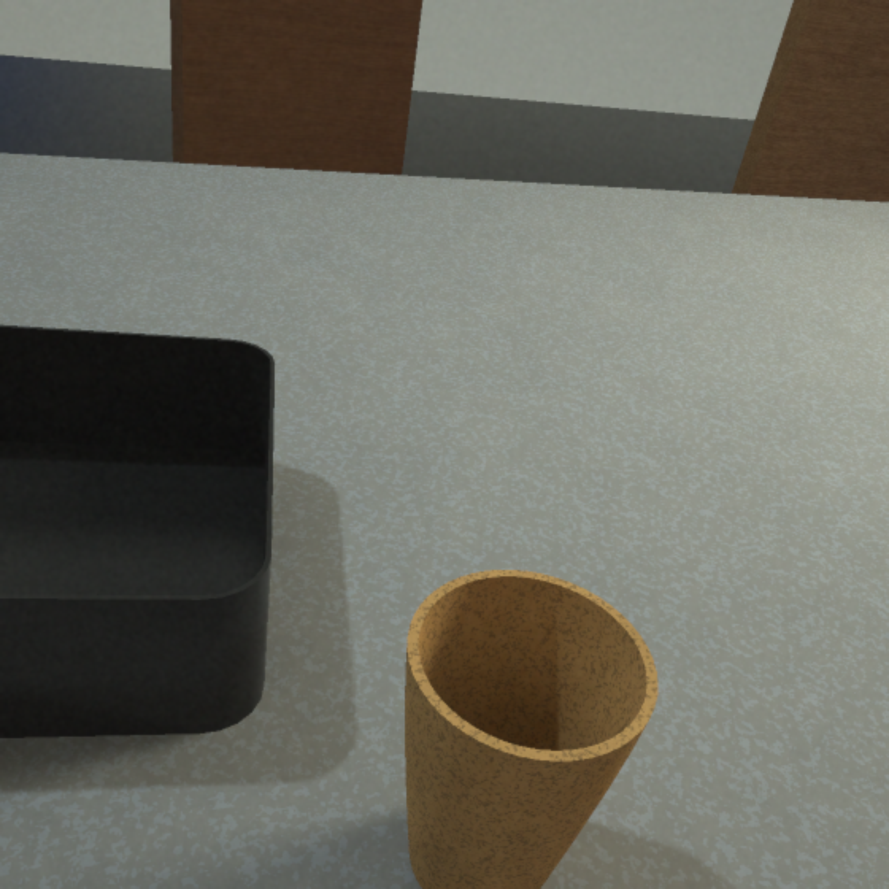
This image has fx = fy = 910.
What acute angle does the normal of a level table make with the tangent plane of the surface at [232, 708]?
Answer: 0°
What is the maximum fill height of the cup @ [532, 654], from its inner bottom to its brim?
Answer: 3.2 inches
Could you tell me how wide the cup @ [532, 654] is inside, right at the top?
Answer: 2.2 inches
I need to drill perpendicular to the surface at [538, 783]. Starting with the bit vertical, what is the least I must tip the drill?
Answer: 85°
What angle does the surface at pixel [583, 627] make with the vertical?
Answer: 5°
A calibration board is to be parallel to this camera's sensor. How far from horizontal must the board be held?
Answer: 57°
